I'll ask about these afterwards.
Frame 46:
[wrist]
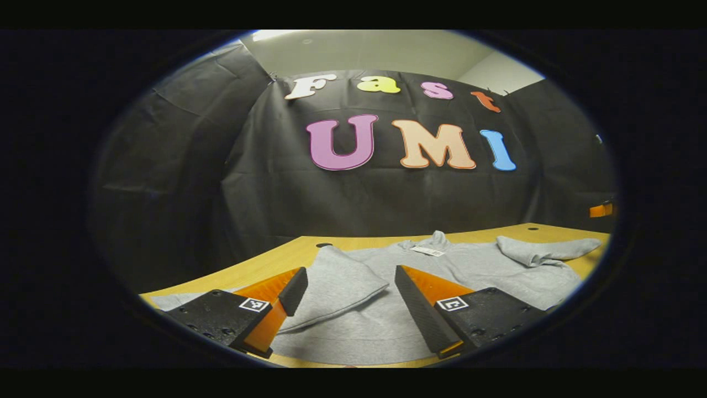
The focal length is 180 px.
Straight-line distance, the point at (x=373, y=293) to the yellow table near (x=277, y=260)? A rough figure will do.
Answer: approximately 293 mm
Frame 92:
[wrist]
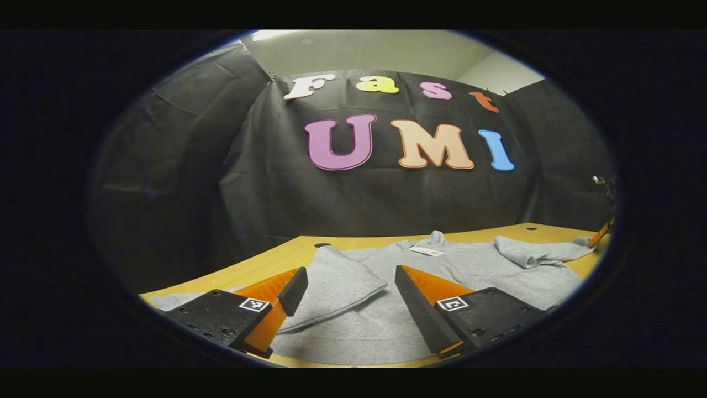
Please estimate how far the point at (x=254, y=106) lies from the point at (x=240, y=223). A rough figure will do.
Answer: approximately 655 mm
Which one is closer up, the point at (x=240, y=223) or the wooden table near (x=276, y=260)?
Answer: the wooden table near (x=276, y=260)
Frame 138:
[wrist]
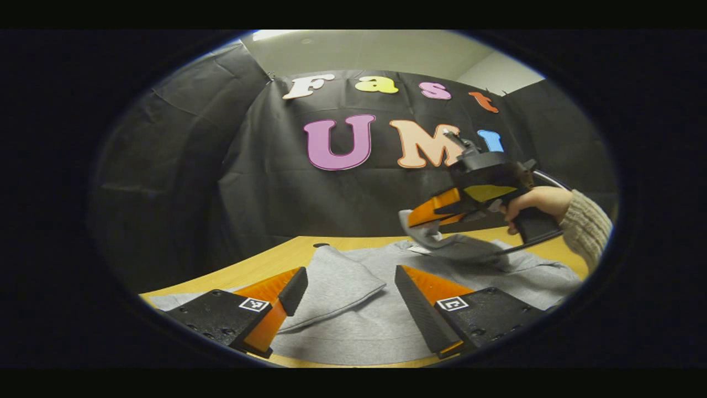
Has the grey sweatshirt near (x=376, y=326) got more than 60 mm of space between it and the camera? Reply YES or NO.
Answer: YES
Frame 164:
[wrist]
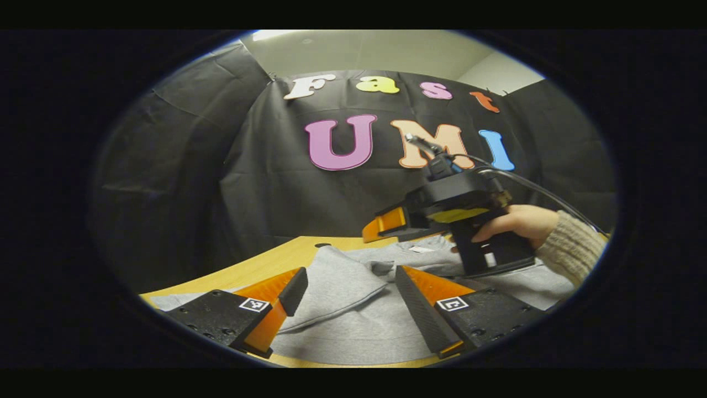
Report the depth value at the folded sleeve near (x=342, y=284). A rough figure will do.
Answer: approximately 211 mm
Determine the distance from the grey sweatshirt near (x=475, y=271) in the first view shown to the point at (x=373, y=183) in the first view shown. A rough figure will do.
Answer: approximately 475 mm
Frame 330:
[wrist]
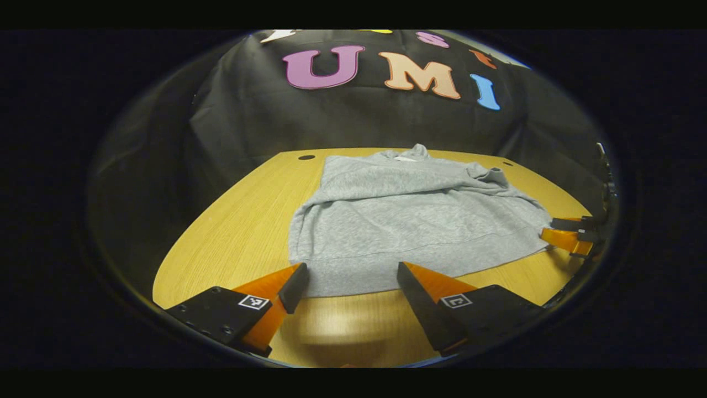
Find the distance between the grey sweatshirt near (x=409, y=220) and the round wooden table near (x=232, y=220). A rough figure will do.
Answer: approximately 247 mm
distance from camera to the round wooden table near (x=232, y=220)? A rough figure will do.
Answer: approximately 218 mm
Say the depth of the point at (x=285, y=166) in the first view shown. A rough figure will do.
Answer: approximately 658 mm
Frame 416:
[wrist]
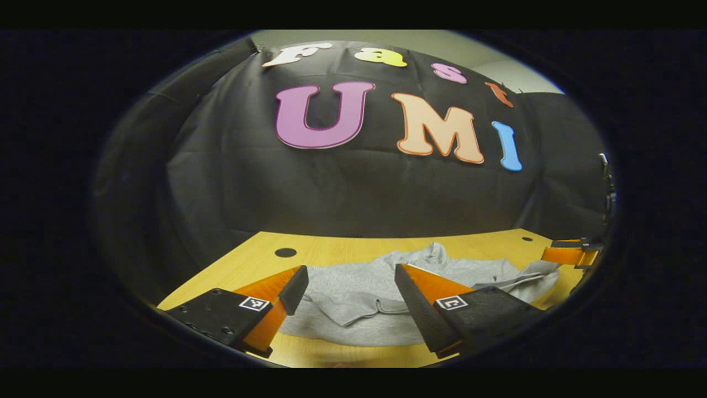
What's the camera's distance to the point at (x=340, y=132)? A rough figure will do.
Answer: approximately 429 mm
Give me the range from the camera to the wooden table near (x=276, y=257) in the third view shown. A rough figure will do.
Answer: approximately 405 mm
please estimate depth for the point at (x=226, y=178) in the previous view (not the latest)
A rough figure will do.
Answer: approximately 633 mm
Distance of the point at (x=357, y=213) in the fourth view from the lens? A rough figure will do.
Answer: approximately 649 mm
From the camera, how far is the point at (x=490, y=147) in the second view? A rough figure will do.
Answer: approximately 598 mm
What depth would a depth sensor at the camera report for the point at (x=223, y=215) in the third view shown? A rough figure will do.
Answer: approximately 648 mm
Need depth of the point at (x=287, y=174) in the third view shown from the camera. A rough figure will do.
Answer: approximately 656 mm
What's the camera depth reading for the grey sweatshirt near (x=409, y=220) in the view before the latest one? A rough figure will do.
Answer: approximately 206 mm
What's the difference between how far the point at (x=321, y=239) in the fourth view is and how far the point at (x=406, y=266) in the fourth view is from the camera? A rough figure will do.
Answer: approximately 487 mm
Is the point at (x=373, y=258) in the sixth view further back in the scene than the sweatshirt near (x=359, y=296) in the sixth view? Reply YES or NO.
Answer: YES
